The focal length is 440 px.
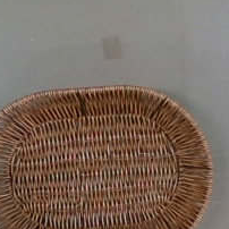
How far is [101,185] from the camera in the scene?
22.71 inches

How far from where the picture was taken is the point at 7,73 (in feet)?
1.917

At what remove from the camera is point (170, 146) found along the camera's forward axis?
56.8 cm

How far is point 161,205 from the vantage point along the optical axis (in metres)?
0.572

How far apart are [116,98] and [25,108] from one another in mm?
112

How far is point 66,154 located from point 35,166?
43mm

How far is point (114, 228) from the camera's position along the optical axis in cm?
57.3

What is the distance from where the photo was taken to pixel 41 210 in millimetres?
583

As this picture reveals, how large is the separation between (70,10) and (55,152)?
7.19 inches

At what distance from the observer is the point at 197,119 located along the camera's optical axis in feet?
1.885

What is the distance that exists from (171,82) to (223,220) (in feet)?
0.655

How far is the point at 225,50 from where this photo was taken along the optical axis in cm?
56.7

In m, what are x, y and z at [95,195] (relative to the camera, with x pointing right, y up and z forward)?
(-0.024, -0.107, 0.577)

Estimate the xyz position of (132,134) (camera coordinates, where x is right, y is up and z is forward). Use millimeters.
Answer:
(24, -26, 572)
